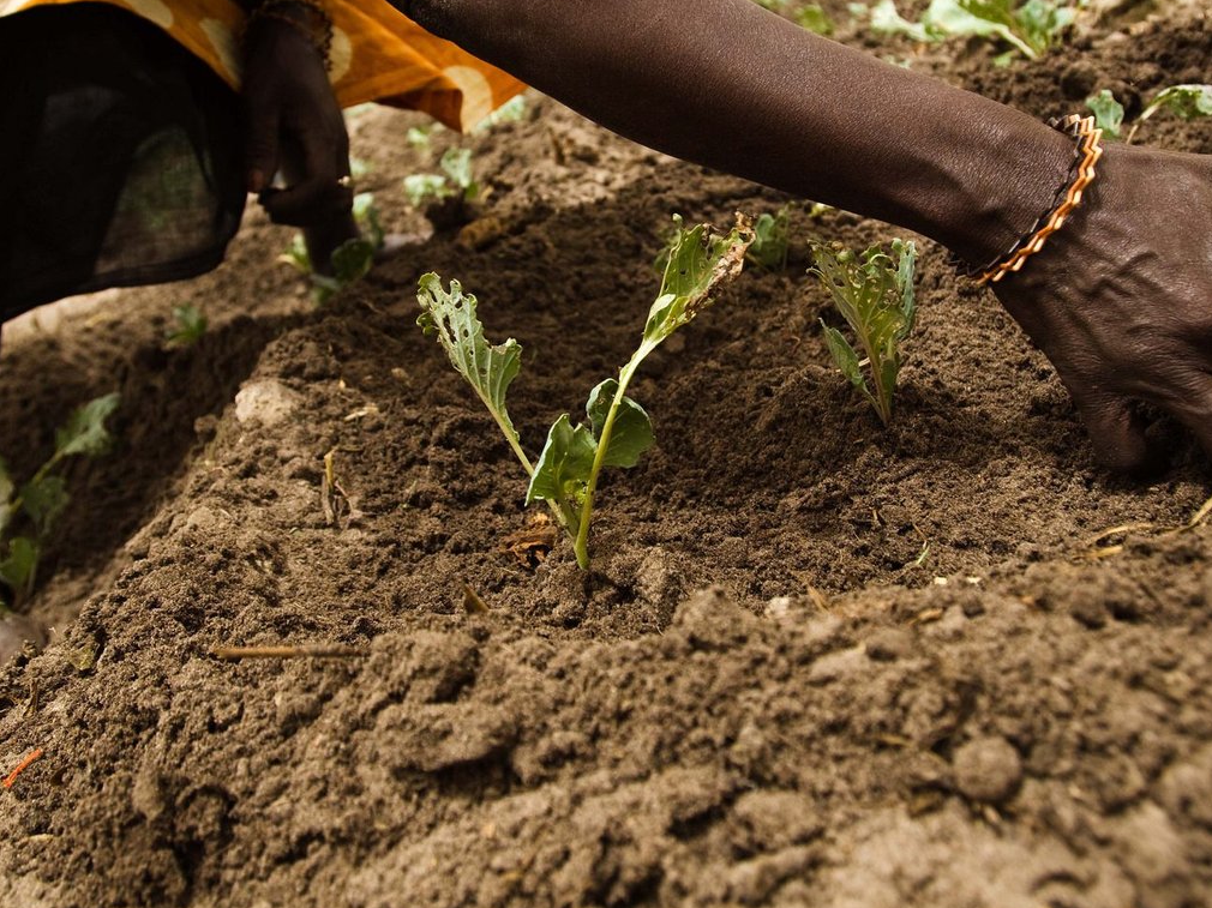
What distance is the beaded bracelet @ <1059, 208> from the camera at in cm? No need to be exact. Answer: 42
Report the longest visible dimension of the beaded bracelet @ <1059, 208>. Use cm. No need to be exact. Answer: 6
